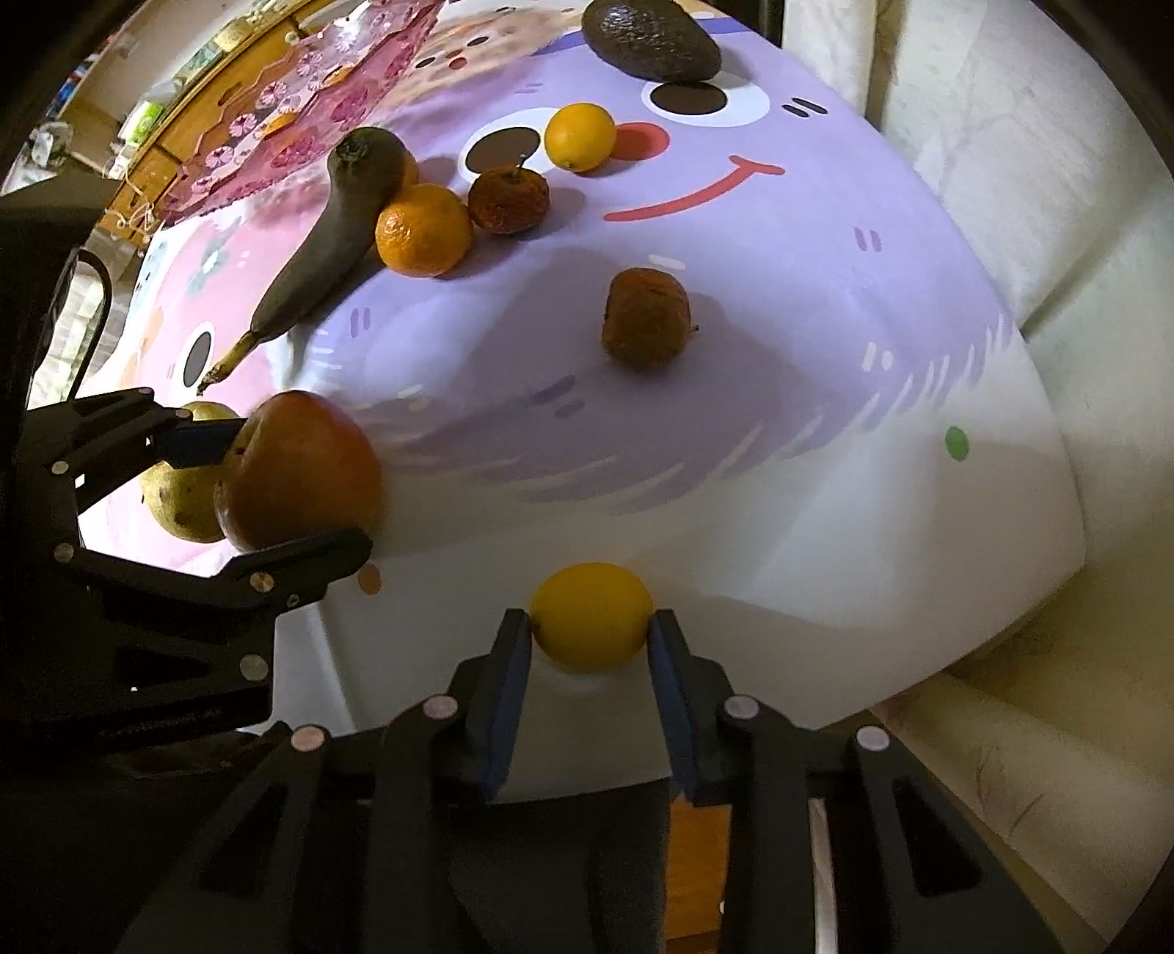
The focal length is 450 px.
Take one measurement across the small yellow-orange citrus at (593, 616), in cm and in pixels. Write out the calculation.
Real span ≈ 3.2 cm
Opposite edges: (580, 563), (607, 671)
Span in the image = √((607 - 580)² + (671 - 563)²) = 111 px
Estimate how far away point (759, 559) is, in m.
0.135
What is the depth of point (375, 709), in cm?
15.8
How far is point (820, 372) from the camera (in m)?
0.135
